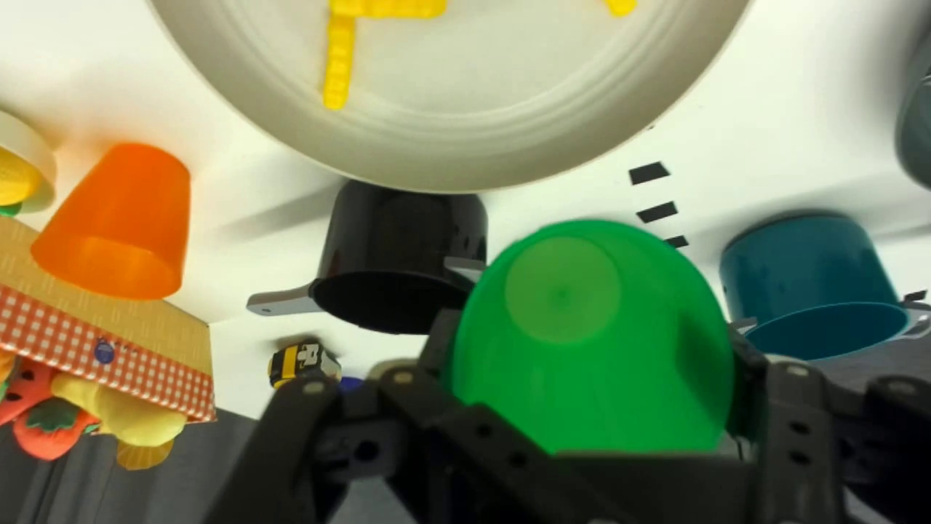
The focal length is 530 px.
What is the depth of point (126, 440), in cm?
48.0
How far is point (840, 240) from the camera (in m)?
0.389
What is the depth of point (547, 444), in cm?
14.9
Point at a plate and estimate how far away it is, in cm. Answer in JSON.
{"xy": [505, 88], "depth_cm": 29.3}
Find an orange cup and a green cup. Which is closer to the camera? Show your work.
Orange cup: pixel (95, 260), depth ≈ 33.7 cm
Green cup: pixel (593, 354), depth ≈ 15.7 cm
Depths: 15.7 < 33.7
Answer: green cup
